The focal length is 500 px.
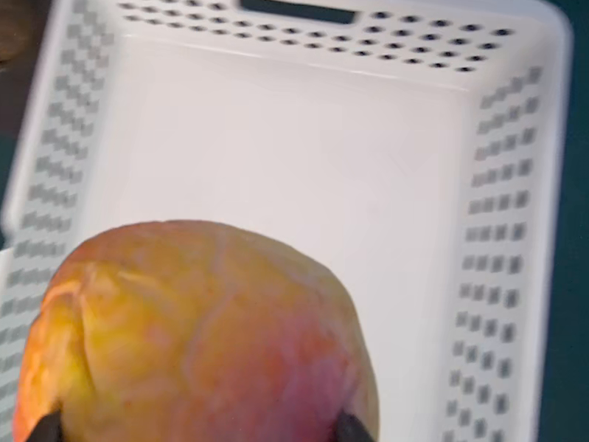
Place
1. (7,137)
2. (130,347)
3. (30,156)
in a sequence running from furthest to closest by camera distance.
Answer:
(7,137), (30,156), (130,347)

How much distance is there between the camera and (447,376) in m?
0.307

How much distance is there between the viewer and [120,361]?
8.1 cm

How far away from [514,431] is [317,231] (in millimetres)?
129

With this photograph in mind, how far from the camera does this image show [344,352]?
3.98 inches

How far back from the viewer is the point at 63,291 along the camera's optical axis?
8.6 cm

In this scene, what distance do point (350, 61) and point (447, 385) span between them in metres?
0.179

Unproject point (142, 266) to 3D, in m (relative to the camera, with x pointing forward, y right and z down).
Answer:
(0.087, -0.028, 0.007)

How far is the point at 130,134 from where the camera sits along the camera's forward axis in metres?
0.307

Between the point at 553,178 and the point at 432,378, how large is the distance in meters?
0.122

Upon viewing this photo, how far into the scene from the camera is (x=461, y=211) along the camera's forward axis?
12.60 inches

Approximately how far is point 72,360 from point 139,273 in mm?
18

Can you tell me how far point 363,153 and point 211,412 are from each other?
254mm

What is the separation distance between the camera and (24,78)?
30.1 centimetres

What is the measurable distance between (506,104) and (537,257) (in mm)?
85

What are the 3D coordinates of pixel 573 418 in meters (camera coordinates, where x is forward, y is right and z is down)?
(0.328, 0.146, 0.098)

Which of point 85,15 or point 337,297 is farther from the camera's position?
point 85,15

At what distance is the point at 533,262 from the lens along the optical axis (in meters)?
0.253

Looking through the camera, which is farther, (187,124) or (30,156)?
(187,124)

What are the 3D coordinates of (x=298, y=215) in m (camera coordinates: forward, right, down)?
(0.315, 0.000, -0.005)

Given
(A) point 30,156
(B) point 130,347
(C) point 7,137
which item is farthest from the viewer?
(C) point 7,137

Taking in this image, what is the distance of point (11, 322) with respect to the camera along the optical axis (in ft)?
0.844
